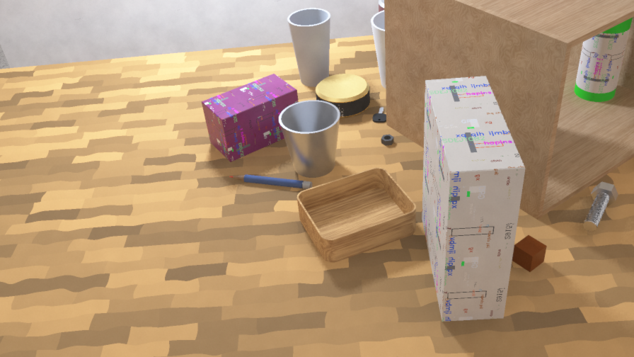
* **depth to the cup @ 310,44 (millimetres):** 1025
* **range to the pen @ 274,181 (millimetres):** 870
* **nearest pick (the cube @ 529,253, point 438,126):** point 438,126
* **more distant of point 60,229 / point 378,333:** point 60,229
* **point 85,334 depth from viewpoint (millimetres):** 697
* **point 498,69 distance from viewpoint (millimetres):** 731
